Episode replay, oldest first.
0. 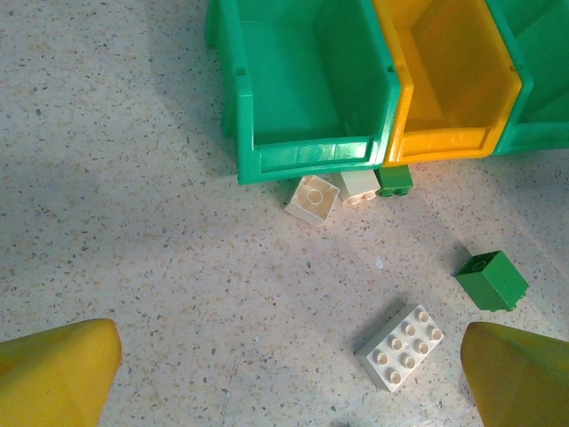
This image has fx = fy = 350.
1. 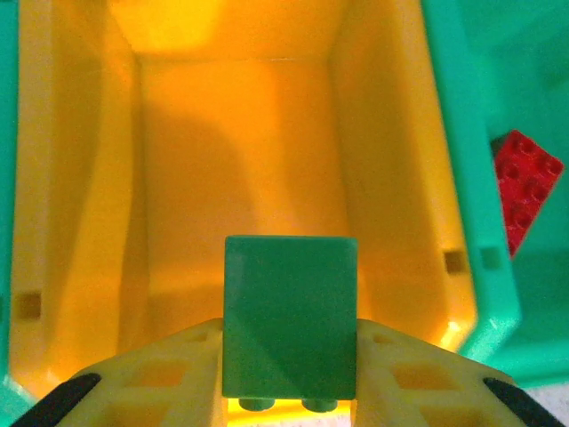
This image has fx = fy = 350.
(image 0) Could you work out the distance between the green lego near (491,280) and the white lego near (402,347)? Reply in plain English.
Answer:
Roughly 98 mm.
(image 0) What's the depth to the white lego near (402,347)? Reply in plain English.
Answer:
Around 254 mm.
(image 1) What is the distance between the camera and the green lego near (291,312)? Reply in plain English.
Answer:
About 79 mm.
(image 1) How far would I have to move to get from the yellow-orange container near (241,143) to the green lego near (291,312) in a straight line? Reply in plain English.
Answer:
Close to 115 mm.
